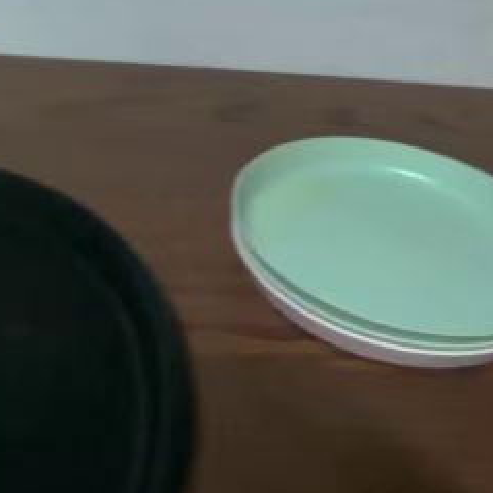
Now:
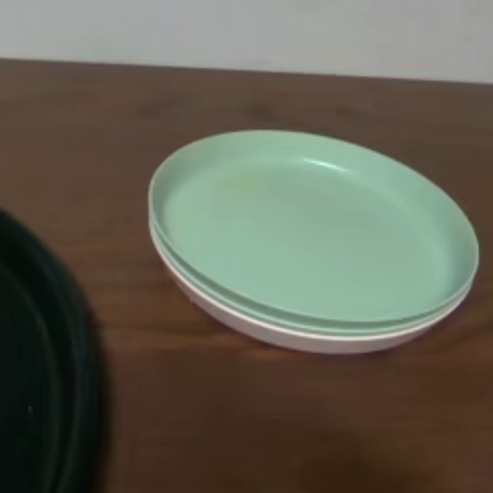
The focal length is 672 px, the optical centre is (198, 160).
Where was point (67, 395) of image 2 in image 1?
[155, 394]
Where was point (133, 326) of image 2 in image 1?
[216, 330]
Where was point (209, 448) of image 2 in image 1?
[295, 456]
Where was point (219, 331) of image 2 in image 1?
[302, 337]
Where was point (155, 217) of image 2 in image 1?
[239, 221]
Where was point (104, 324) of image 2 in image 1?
[187, 326]
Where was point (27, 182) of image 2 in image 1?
[109, 182]
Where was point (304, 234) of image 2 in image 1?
[387, 244]
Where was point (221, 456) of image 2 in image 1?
[308, 466]
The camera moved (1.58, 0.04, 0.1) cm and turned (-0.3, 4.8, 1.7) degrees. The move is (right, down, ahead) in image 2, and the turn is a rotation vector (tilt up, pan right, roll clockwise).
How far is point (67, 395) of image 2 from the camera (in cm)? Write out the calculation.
Match in image 1: (155, 394)
Lens distortion: small
With the camera's turn undone = (155, 394) rotated by (0.3, -4.8, -1.7) degrees = (105, 394)
Disparity in x = 105 - 67 = 38 px
Pixels from centre = 105 - 198 = -93 px
Depth = (focal length · move right - pixels from centre · move ahead) / disparity = (672 · 1.58 - (-93) · 0.1) / 38 = (1061.76 - (-9.3)) / 38 = 1071.06 / 38 = 28.2 cm
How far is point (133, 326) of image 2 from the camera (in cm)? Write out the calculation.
Match in image 1: (216, 330)
Lens distortion: small
With the camera's turn undone = (216, 330) rotated by (0.3, -4.8, -1.7) degrees = (165, 327)
Disparity in x = 165 - 133 = 32 px
Pixels from centre = 165 - 198 = -33 px
Depth = (focal length · move right - pixels from centre · move ahead) / disparity = (672 · 1.58 - (-33) · 0.1) / 32 = (1061.76 - (-3.3)) / 32 = 1065.06 / 32 = 33.3 cm
